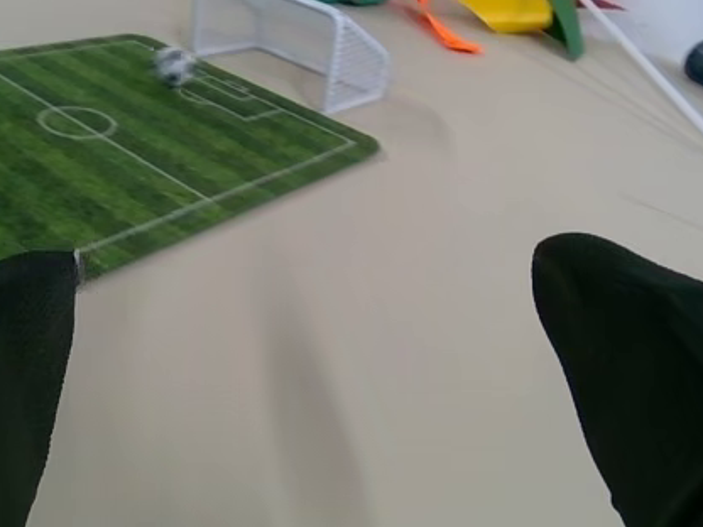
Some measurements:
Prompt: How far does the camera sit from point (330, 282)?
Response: 22.5 cm.

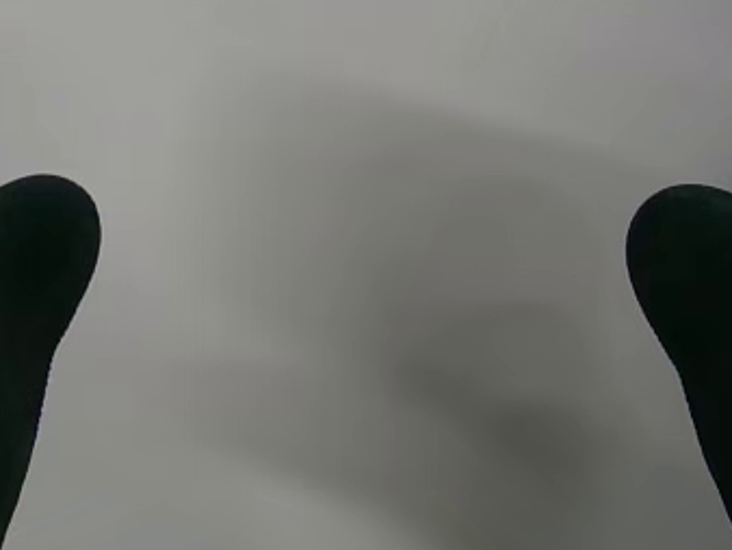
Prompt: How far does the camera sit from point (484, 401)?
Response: 11.8 cm.

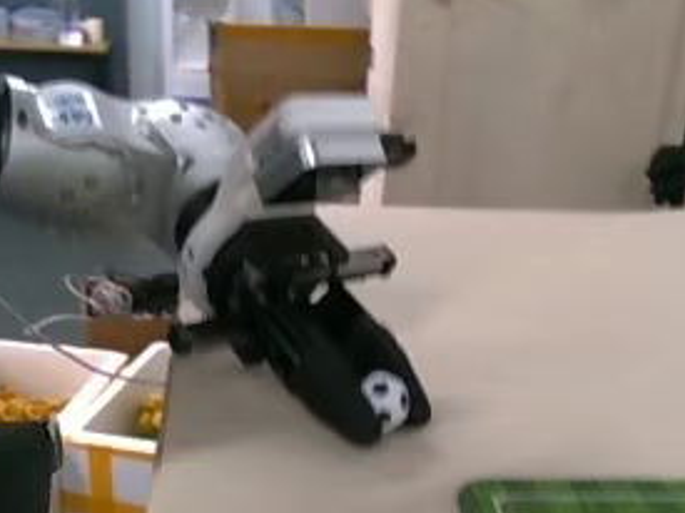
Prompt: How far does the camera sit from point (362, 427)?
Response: 37.2 cm.

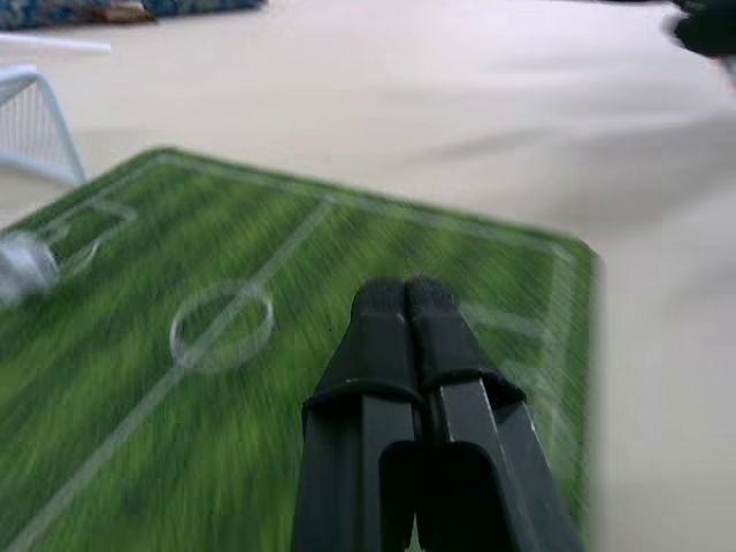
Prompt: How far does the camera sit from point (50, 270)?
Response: 16.3 cm.

